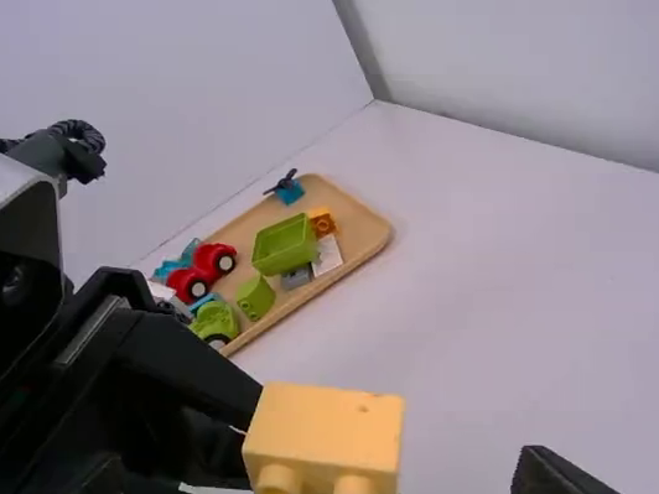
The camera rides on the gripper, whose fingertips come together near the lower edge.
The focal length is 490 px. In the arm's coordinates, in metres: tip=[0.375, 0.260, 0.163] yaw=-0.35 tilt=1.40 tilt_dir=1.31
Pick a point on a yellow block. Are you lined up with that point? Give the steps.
Yellow block: pixel (323, 433)
Where the gripper would land if lowered straight down: (328, 482)
Error right in the picture: about 0.001 m
Error up in the picture: about 0.010 m
Picture right, in the arm's axes = (cos(yaw), sin(yaw)) = (cos(-0.35), sin(-0.35)) = (0.939, -0.343)
Picture up, in the arm's axes = (-sin(yaw), cos(yaw)) = (0.343, 0.939)
Move = error right * picture right + error up * picture up = 0.001 * (0.939, -0.343) + 0.010 * (0.343, 0.939) = (0.004, 0.009) m
Goal = tip + move = (0.375, 0.260) + (0.004, 0.009) = (0.379, 0.269) m
Length of the move = sqrt(0.004^2 + 0.009^2) = 0.010 m
Lined up (within 0.02 m)? 0.010 < 0.02, so yes
